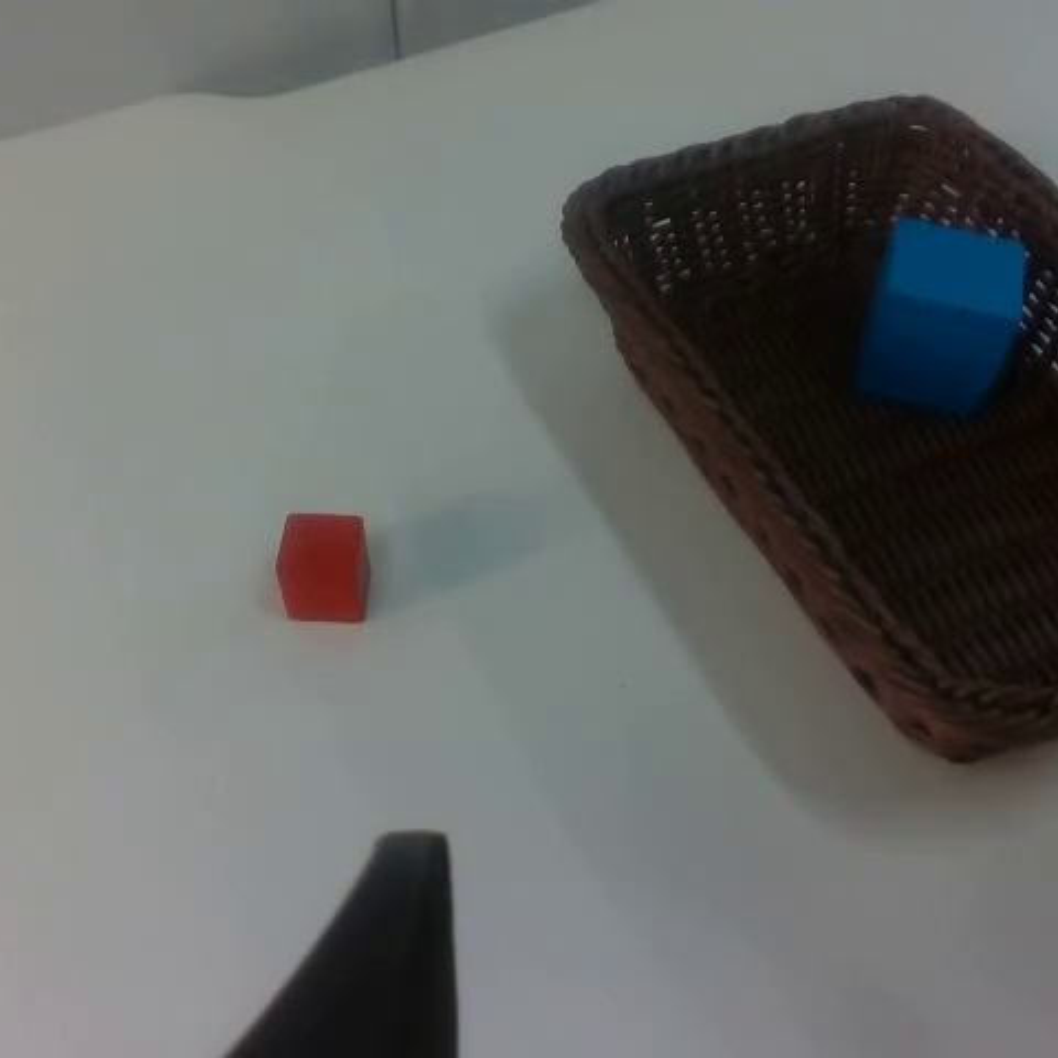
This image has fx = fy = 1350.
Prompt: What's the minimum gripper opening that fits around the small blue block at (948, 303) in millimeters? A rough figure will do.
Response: 52 mm

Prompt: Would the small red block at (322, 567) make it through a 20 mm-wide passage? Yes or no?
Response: No

